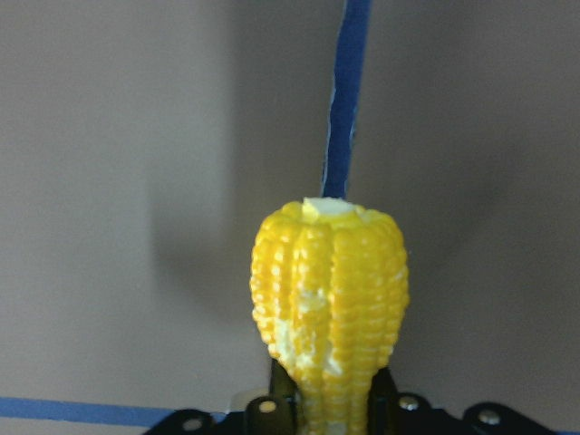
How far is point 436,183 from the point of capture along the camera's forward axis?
161 millimetres

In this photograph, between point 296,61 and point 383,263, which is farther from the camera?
point 296,61

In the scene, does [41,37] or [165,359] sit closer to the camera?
[41,37]

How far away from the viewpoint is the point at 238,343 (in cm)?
17.6

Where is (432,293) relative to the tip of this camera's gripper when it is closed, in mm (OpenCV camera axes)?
(45, -27, 12)

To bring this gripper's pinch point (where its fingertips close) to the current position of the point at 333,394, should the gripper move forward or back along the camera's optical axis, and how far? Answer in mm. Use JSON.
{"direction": "back", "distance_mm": 36}

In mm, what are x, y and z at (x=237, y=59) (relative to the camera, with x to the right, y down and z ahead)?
(-19, -56, 147)

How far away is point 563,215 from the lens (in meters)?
0.165

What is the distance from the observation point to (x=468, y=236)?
0.166 m

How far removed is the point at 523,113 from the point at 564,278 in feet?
0.232

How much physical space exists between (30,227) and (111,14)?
0.276 ft

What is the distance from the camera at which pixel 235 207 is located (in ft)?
0.528

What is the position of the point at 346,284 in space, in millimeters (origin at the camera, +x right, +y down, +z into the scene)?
(15, 18, 119)

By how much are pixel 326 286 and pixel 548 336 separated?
4.70 inches

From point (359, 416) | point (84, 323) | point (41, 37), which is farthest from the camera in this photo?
point (84, 323)

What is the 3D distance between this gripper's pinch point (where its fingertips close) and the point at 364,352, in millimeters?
41

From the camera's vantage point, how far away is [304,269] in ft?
0.395

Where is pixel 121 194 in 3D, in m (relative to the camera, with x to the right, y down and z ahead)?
(-0.064, -0.009, 0.158)

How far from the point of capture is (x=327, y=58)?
0.148 m

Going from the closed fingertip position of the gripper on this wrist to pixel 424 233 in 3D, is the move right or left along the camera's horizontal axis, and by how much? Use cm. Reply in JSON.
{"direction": "right", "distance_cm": 4.0}

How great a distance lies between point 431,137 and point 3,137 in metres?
0.156

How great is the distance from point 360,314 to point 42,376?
143 millimetres

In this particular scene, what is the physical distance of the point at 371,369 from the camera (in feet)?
0.415

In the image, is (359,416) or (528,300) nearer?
(359,416)

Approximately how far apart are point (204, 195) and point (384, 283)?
0.076 metres

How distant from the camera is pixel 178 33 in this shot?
0.144 m

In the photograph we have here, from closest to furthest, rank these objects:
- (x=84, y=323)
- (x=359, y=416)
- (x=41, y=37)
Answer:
(x=359, y=416), (x=41, y=37), (x=84, y=323)
